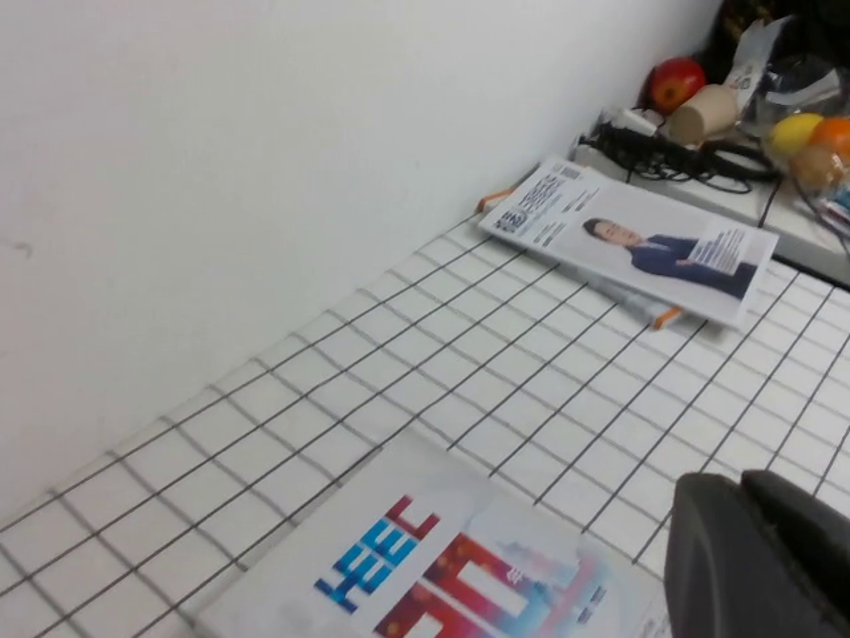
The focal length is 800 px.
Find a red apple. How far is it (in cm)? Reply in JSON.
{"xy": [675, 83], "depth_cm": 120.2}
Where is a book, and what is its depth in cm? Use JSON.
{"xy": [437, 570], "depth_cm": 55.8}
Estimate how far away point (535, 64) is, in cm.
88.4
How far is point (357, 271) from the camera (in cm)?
77.8
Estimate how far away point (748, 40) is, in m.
1.230
